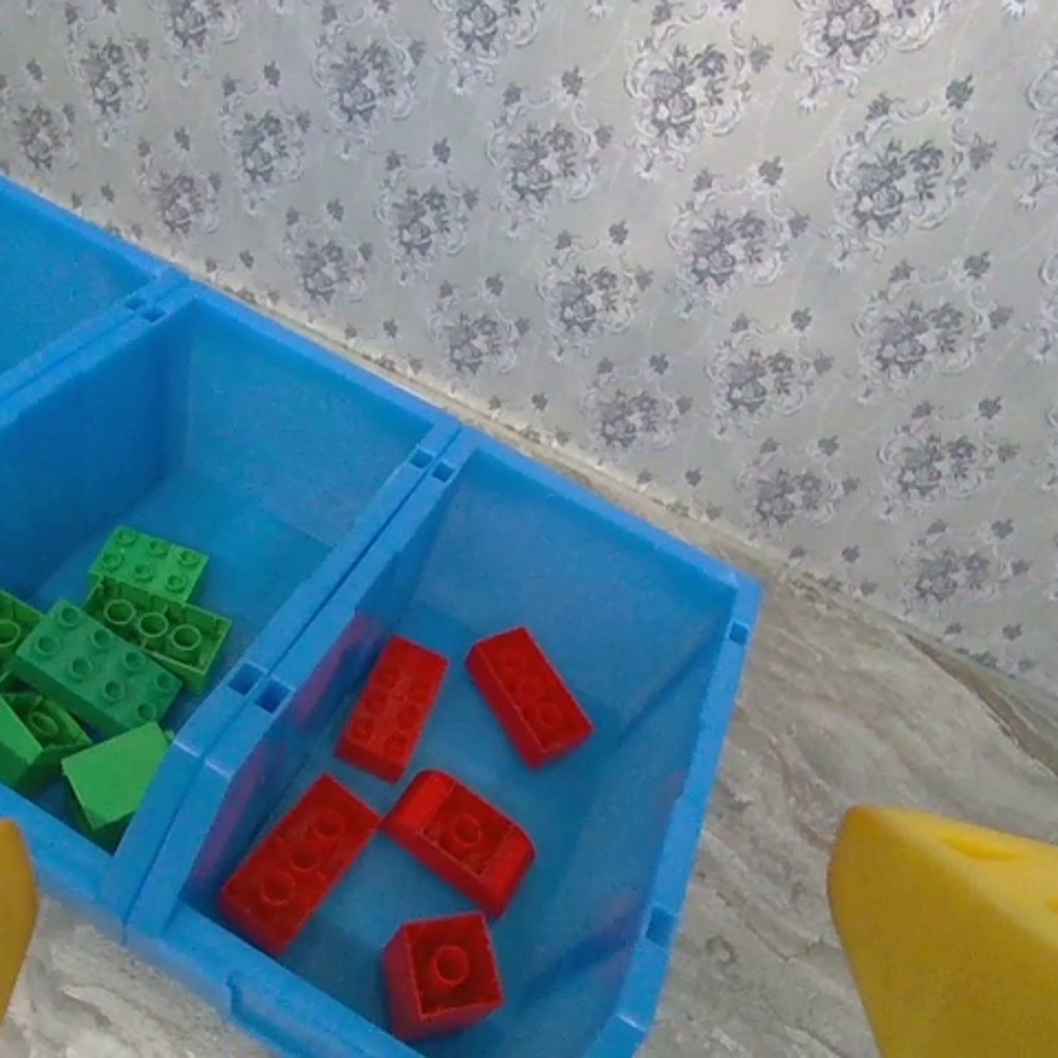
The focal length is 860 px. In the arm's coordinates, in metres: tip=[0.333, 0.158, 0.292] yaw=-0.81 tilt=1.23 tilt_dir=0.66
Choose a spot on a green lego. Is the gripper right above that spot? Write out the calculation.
Green lego: at (109, 776)
Going straight down, the gripper lands: below the picture
Offset right in the picture ~ -0.066 m
Offset up in the picture ~ 0.125 m
Picture right, in the arm's axes = (cos(yaw), sin(yaw)) = (cos(-0.81), sin(-0.81)) = (0.689, -0.724)
Picture up, in the arm's axes = (-sin(yaw), cos(yaw)) = (0.724, 0.689)
Move = offset right * picture right + offset up * picture up = -0.066 * (0.689, -0.724) + 0.125 * (0.724, 0.689) = (0.045, 0.134) m
Goal = tip + move = (0.333, 0.158) + (0.045, 0.134) = (0.378, 0.292) m
Length of the move = sqrt(0.045**2 + 0.134**2) = 0.141 m
Lined up (within 0.02 m)? 0.141 >= 0.02, so no
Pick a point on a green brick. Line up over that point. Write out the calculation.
Green brick: at (76, 662)
Going straight down, the gripper lands: below the picture
Offset right in the picture ~ -0.089 m
Offset up in the picture ~ 0.170 m
Picture right, in the arm's axes = (cos(yaw), sin(yaw)) = (cos(-0.81), sin(-0.81)) = (0.689, -0.724)
Picture up, in the arm's axes = (-sin(yaw), cos(yaw)) = (0.724, 0.689)
Move = offset right * picture right + offset up * picture up = -0.089 * (0.689, -0.724) + 0.170 * (0.724, 0.689) = (0.062, 0.182) m
Goal = tip + move = (0.333, 0.158) + (0.062, 0.182) = (0.395, 0.340) m
Length of the move = sqrt(0.062**2 + 0.182**2) = 0.192 m
Lined up before moving (within 0.02 m)? 0.192 >= 0.02, so no
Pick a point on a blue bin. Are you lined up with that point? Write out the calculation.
Blue bin: at (497, 545)
Going straight down, the gripper lands: below the picture
Offset right in the picture ~ 0.090 m
Offset up in the picture ~ 0.254 m
Picture right, in the arm's axes = (cos(yaw), sin(yaw)) = (cos(-0.81), sin(-0.81)) = (0.689, -0.724)
Picture up, in the arm's axes = (-sin(yaw), cos(yaw)) = (0.724, 0.689)
Move = offset right * picture right + offset up * picture up = 0.090 * (0.689, -0.724) + 0.254 * (0.724, 0.689) = (0.246, 0.110) m
Goal = tip + move = (0.333, 0.158) + (0.246, 0.110) = (0.579, 0.268) m
Length of the move = sqrt(0.246**2 + 0.110**2) = 0.269 m
Lined up (within 0.02 m)? 0.269 >= 0.02, so no
